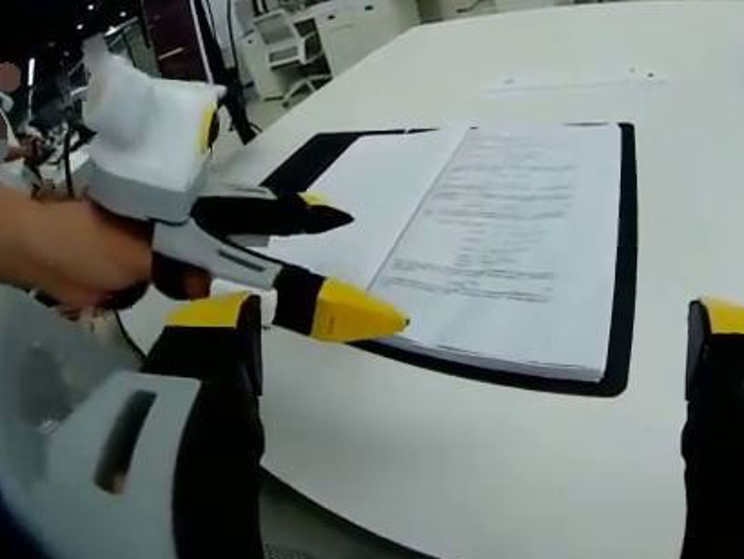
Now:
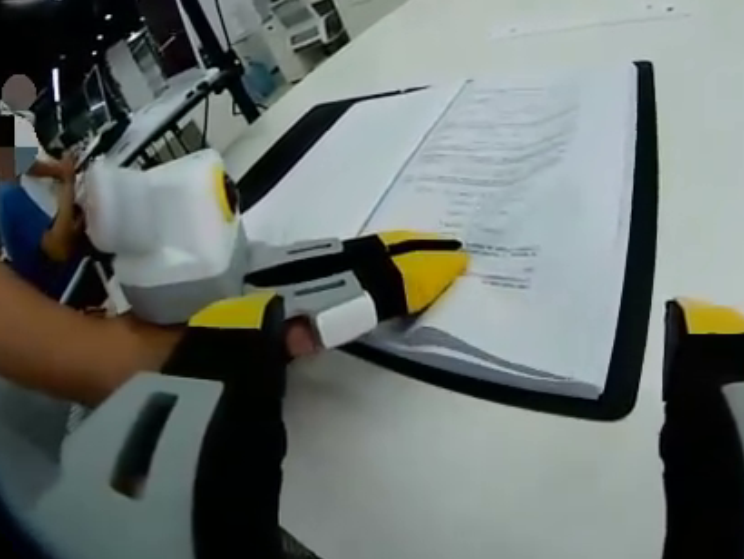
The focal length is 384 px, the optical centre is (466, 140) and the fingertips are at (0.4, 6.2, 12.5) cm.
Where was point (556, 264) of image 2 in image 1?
[558, 283]
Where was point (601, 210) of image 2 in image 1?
[594, 244]
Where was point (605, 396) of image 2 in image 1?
[605, 380]
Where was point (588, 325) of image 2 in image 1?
[587, 328]
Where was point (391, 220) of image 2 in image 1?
[416, 246]
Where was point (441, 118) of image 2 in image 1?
[451, 161]
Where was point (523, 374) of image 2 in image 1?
[535, 364]
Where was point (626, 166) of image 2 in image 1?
[615, 209]
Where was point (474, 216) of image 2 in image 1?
[489, 244]
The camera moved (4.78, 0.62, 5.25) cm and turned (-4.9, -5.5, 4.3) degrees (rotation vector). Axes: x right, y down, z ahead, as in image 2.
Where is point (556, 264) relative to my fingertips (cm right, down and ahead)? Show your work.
Match in image 1: (558, 283)
Lens distortion: too large to triangulate
Estimated depth ≈ 18.8 cm
Right of the camera ≈ 4.7 cm
Down from the camera ≈ 6.4 cm
Offset = (right, down, depth) - fingertips = (4.7, 6.4, 18.8) - (0.4, 6.2, 12.5) = (4.3, 0.2, 6.3) cm
Between the fingers? no
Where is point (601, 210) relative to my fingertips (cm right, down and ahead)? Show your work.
Match in image 1: (594, 244)
Lens distortion: too large to triangulate
Estimated depth ≈ 20.8 cm
Right of the camera ≈ 7.7 cm
Down from the camera ≈ 4.0 cm
Offset = (right, down, depth) - fingertips = (7.7, 4.0, 20.8) - (0.4, 6.2, 12.5) = (7.3, -2.2, 8.3) cm
Between the fingers? no
